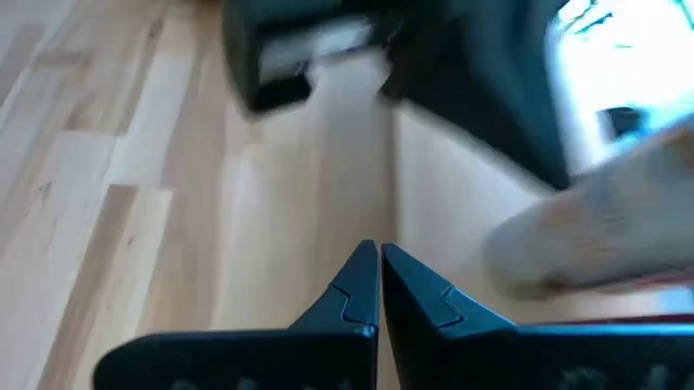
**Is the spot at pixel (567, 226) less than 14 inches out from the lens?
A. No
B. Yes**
B.

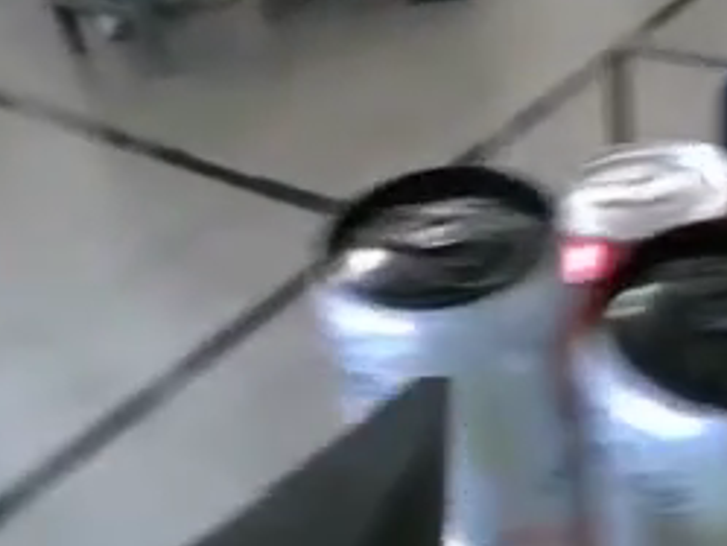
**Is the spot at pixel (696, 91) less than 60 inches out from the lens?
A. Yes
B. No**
B.

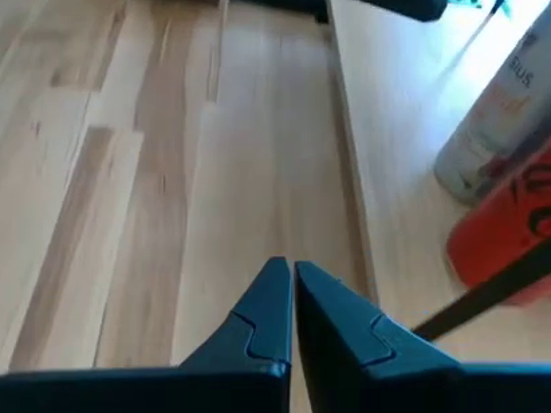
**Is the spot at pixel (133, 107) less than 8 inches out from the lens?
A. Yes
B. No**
B.

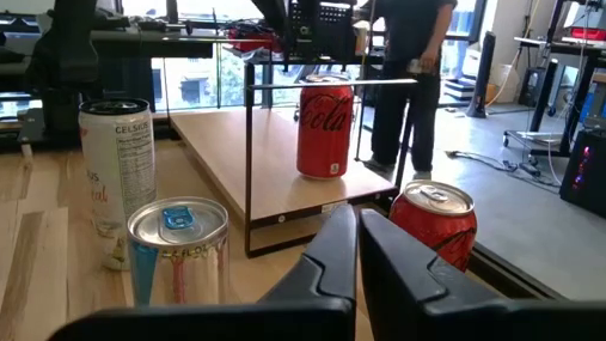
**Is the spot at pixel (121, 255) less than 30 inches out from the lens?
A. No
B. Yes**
B.

